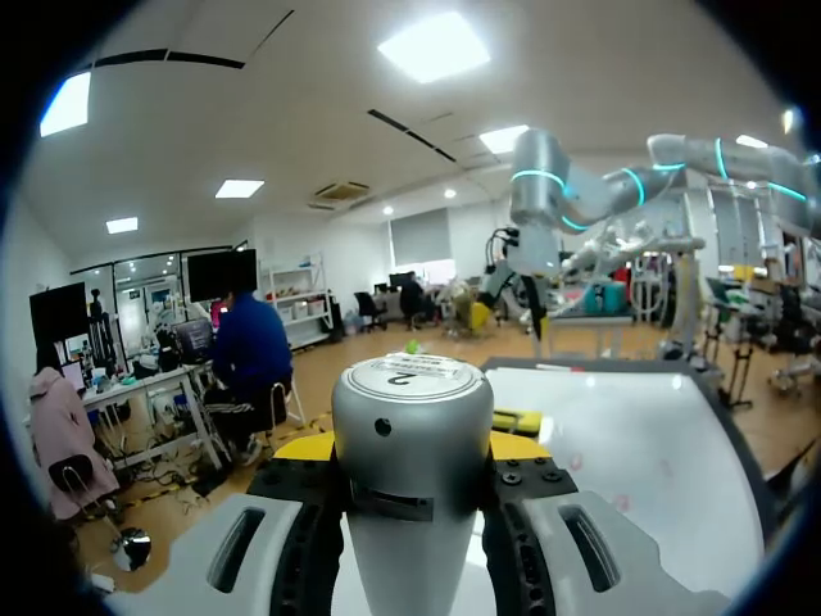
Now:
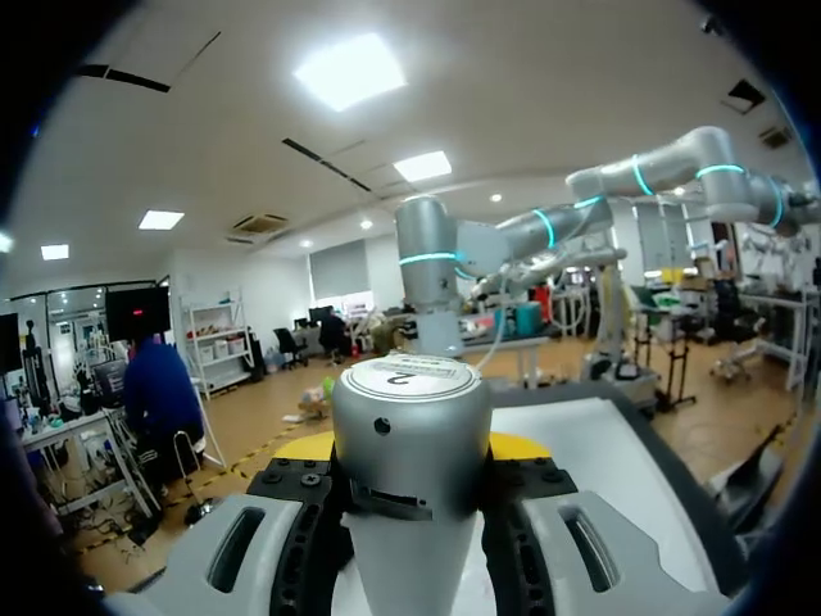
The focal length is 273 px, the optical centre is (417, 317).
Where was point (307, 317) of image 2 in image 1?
[387, 282]
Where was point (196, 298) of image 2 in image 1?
[276, 262]
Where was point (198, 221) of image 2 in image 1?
[278, 188]
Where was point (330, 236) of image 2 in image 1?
[412, 204]
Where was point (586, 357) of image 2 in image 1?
[661, 344]
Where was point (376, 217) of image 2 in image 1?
[460, 187]
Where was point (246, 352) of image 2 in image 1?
[326, 313]
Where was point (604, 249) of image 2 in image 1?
[684, 238]
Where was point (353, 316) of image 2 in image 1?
[434, 283]
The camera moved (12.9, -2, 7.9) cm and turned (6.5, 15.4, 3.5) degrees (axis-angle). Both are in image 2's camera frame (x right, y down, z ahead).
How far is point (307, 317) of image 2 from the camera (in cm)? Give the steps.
Same point in image 1: (387, 282)
Lens distortion: small
Corrected for the turn = (387, 282) rotated by (-6.5, -15.4, -3.5) degrees = (308, 316)
Parallax in x = 308 − 307 = 1 px, too small to triangulate
Depth ≈ 579.5 cm
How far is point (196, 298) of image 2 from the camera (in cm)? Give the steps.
Same point in image 1: (276, 262)
Lens distortion: too large to triangulate
Depth ≈ 356.3 cm
